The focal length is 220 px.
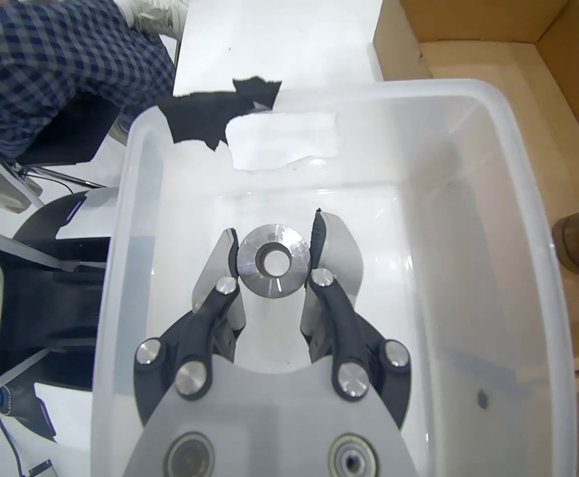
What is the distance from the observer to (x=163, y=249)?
203mm

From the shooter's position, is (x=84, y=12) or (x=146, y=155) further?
(x=84, y=12)

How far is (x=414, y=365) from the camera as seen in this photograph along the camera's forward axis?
0.516 ft

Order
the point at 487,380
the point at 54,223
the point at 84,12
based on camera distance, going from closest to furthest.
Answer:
the point at 487,380, the point at 84,12, the point at 54,223

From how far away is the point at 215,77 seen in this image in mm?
252

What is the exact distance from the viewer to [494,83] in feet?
0.662

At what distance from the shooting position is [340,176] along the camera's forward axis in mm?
186

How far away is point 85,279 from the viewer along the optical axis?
1.623 ft

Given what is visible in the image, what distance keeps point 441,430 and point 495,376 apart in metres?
0.079

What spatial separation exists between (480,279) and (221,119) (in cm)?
16.9

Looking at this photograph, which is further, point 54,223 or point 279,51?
point 54,223

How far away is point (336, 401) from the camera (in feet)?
0.175

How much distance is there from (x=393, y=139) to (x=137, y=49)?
546 millimetres

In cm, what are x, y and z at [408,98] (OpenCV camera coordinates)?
(6.7, -6.9, 10.8)

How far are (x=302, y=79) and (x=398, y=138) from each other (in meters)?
0.155

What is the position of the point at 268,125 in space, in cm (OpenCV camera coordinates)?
(-0.7, -6.2, 12.8)

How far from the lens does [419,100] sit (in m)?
0.108
